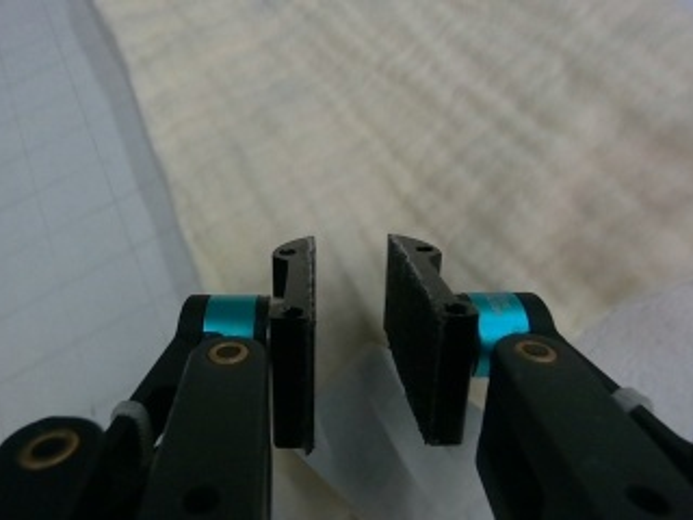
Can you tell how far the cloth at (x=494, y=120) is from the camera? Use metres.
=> 0.145 m.
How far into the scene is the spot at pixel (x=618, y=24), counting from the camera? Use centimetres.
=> I'd say 15.8 cm.
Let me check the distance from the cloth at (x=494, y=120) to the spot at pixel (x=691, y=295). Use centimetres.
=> Best guess: 6.8 cm.
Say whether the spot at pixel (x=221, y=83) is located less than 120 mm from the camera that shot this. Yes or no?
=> No.
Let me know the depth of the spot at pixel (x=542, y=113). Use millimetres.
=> The camera is 145 mm from the spot at pixel (x=542, y=113).
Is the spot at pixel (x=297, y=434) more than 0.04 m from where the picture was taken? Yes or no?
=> Yes.
